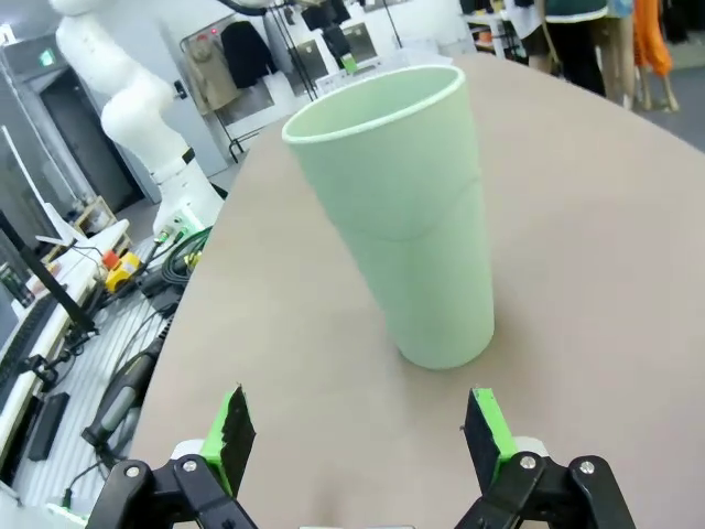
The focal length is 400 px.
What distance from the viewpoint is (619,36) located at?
1466 mm

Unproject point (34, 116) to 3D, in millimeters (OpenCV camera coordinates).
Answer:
(-3469, -1715, 3039)

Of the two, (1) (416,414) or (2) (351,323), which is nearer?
(1) (416,414)

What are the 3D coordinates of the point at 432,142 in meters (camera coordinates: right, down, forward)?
(0.028, -0.050, 0.143)

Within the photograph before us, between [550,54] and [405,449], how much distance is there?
88.30 inches

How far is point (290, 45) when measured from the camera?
10.606 ft

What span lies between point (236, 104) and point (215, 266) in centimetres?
371.1

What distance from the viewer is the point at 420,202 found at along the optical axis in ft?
0.515

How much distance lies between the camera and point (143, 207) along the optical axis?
12.915 feet

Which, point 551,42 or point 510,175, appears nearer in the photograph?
point 510,175

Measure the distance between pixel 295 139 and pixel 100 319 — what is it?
2.864 feet

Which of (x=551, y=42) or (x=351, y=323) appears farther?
(x=551, y=42)

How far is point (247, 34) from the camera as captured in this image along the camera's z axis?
10.179ft

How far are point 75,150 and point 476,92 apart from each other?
4.927 metres

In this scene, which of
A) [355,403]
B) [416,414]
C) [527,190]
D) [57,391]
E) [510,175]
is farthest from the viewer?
[57,391]

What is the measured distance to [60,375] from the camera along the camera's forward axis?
67.1 centimetres

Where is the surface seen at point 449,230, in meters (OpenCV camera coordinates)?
(0.040, -0.019, 0.170)

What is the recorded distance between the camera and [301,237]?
425 mm

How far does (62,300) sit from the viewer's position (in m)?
0.537

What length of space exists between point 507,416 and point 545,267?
122mm

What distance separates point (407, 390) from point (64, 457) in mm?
607

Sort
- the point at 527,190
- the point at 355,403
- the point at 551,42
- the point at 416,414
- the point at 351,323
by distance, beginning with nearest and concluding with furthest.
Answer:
the point at 416,414 < the point at 355,403 < the point at 351,323 < the point at 527,190 < the point at 551,42

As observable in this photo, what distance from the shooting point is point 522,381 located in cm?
21.1
